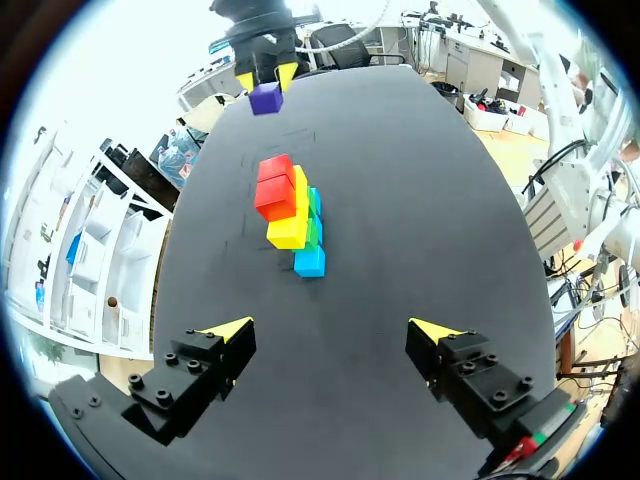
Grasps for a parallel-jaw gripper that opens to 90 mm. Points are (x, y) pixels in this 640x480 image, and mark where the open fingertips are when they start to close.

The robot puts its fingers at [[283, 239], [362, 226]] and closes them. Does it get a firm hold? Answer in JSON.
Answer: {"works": false, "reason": "slips"}

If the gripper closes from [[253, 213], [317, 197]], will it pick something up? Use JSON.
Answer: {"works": true}

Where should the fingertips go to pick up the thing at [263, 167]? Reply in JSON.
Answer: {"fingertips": [[252, 206], [319, 192]]}

